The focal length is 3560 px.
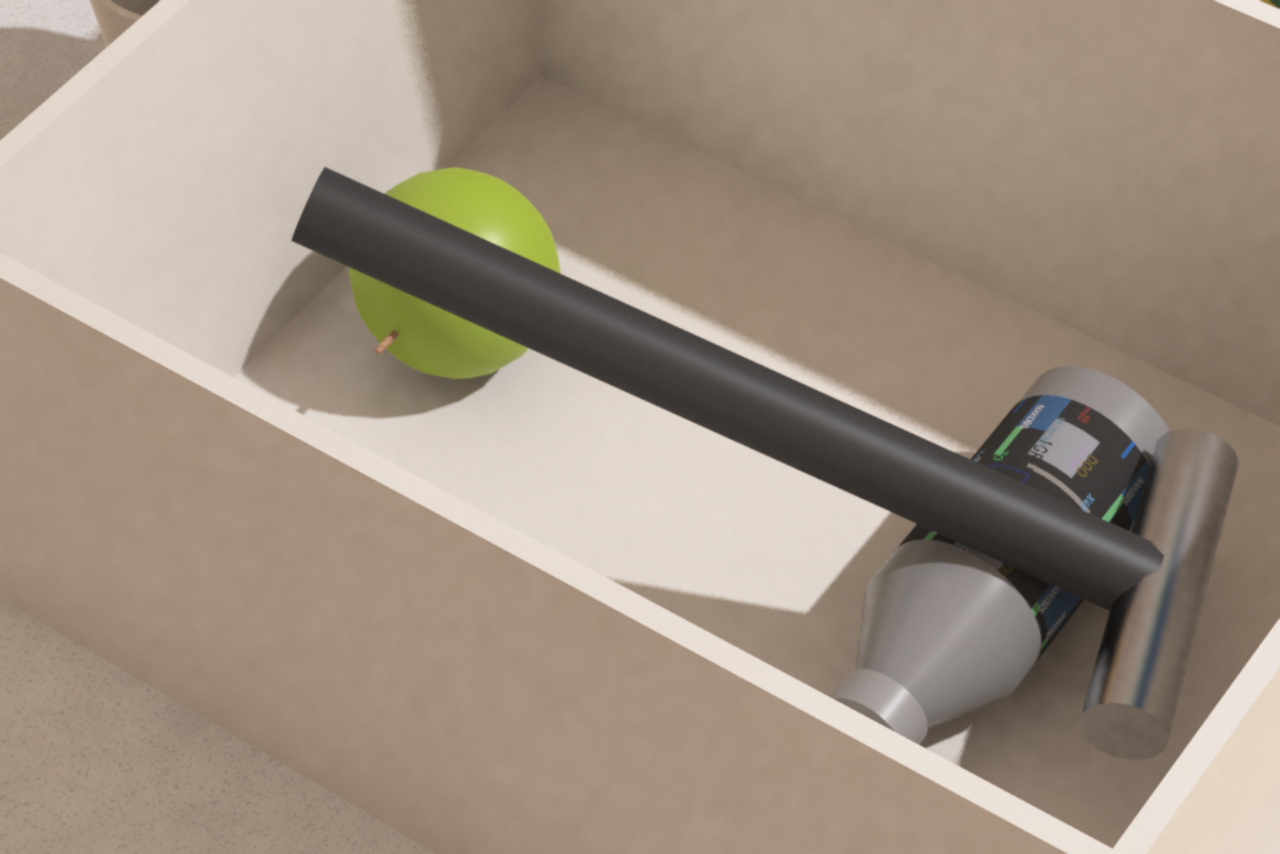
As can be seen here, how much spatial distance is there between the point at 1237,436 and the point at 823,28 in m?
0.19

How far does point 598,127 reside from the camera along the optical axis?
128.1 cm

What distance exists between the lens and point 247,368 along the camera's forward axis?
1206 mm

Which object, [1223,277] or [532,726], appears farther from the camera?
[1223,277]

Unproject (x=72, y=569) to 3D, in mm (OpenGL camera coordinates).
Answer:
(-176, -44, -1101)

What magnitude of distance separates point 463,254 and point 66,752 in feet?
0.67

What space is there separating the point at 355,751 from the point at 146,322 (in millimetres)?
167

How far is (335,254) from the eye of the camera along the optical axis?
1.06 metres

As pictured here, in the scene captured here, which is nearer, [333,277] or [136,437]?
[136,437]

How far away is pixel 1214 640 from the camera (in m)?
1.12

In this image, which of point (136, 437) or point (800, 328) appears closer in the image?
point (136, 437)

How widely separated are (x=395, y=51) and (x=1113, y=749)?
1.139 feet

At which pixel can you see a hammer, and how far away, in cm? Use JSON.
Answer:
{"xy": [839, 446], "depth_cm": 106.1}

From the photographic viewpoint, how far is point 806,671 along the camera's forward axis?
111.9 centimetres

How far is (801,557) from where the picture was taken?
1149mm

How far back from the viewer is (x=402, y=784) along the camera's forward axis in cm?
106.3

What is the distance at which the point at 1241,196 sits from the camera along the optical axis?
112.3cm

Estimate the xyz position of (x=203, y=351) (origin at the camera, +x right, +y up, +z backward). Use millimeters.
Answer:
(-145, 25, -1179)
